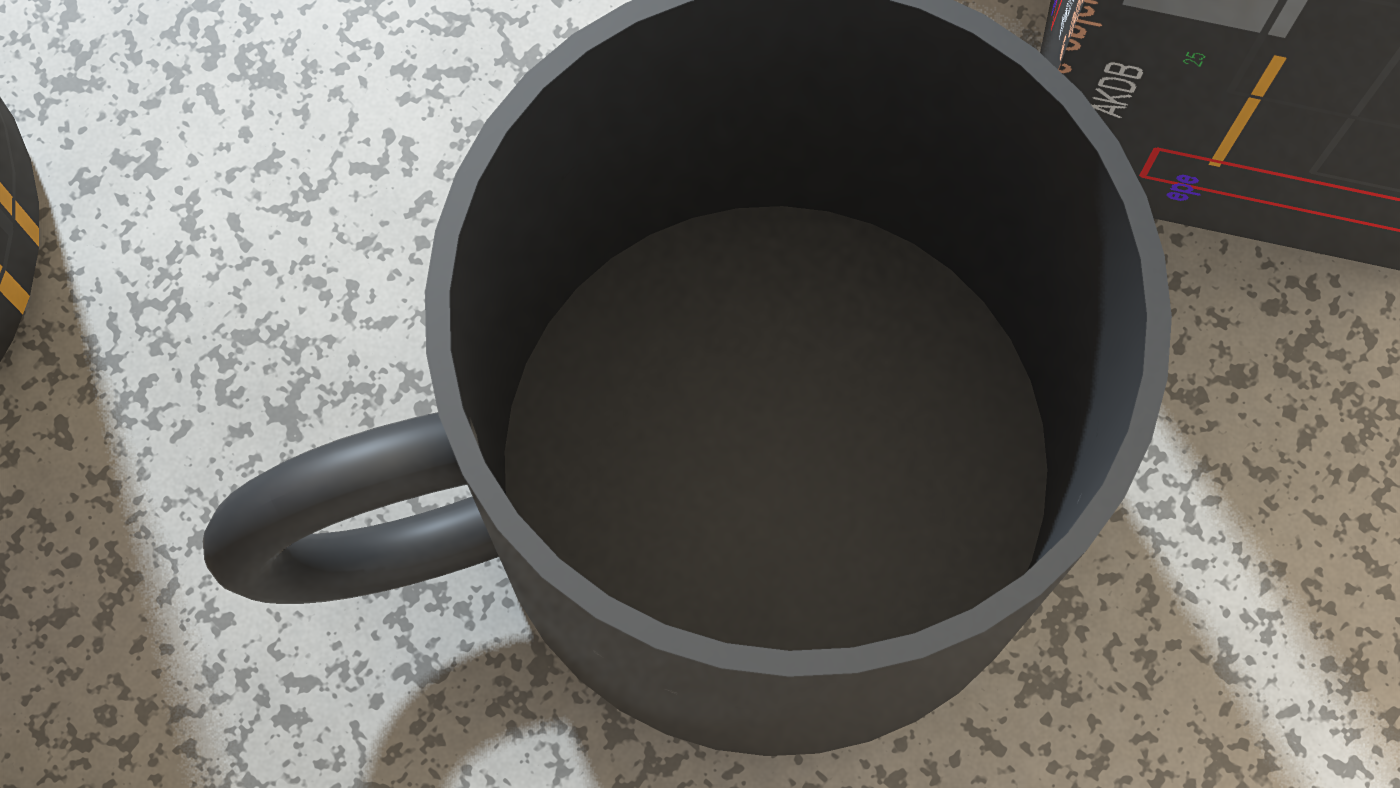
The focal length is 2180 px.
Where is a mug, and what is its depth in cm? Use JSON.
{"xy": [760, 367], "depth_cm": 34.6}
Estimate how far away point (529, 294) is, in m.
0.326
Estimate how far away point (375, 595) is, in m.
0.340
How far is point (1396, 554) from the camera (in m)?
0.342
